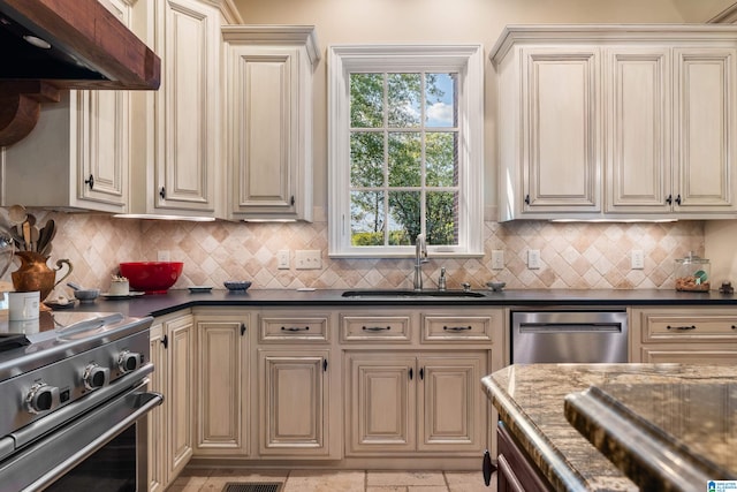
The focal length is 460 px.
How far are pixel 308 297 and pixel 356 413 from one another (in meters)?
0.67

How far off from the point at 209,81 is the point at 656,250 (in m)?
3.04

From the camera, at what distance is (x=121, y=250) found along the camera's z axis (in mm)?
2826

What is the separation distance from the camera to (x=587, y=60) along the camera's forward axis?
8.95ft

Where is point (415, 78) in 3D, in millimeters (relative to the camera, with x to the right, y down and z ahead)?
(327, -1172, 3229)

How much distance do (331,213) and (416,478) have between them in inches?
65.5

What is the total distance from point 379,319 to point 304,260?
2.75ft

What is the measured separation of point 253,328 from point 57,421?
4.05ft

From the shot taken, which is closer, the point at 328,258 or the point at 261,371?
the point at 261,371

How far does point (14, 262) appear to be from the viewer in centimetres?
203

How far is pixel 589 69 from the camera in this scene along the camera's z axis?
2723 mm

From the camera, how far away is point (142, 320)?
1.74m

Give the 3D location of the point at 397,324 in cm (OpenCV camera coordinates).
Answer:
(16, 42, 246)

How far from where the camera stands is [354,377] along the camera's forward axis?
8.08 ft

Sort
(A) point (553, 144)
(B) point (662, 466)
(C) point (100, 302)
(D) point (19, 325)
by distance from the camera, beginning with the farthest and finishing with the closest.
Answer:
(A) point (553, 144) → (C) point (100, 302) → (D) point (19, 325) → (B) point (662, 466)

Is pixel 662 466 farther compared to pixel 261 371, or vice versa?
pixel 261 371

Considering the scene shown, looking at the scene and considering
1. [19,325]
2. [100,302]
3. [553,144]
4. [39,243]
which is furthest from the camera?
[553,144]

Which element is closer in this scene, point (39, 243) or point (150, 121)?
point (39, 243)

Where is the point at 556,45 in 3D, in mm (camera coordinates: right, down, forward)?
(1118, -1190, 2732)

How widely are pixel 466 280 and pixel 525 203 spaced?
649 millimetres

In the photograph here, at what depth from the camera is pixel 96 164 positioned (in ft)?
6.92

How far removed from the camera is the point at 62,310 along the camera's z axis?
80.0 inches

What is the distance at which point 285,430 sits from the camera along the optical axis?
8.06 feet
